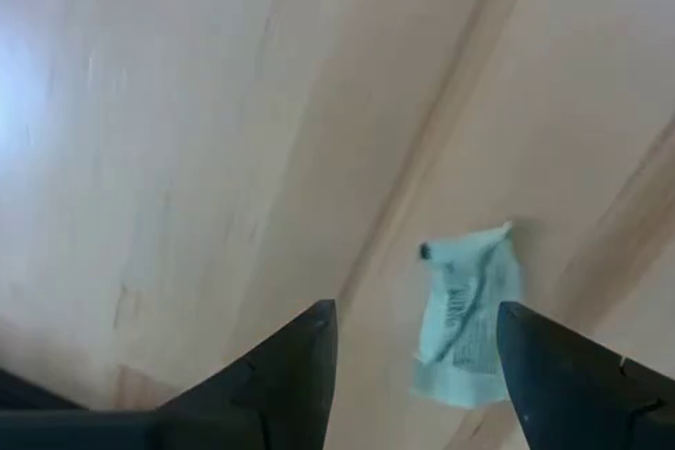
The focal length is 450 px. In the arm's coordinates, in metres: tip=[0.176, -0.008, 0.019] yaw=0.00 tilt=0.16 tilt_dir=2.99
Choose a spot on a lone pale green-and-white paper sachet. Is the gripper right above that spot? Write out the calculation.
Lone pale green-and-white paper sachet: pixel (464, 329)
Spot straight below the gripper: (425, 280)
Error right in the image ~ 0.012 m
Error up in the image ~ -0.016 m
Image right, in the arm's axes = (cos(yaw), sin(yaw)) = (cos(0.00), sin(0.00)) = (1.000, 0.000)
Image up, in the arm's axes = (-sin(yaw), cos(yaw)) = (0.000, 1.000)
Move = error right * image right + error up * image up = 0.012 * (1.000, 0.000) + (-0.016) * (0.000, 1.000) = (0.012, -0.016) m
Goal = tip + move = (0.176, -0.008) + (0.012, -0.016) = (0.188, -0.024) m
Distance to move = sqrt(0.012**2 + (-0.016)**2) = 0.02000 m
Lined up (within 0.02 m)? 0.02000 >= 0.02, so no
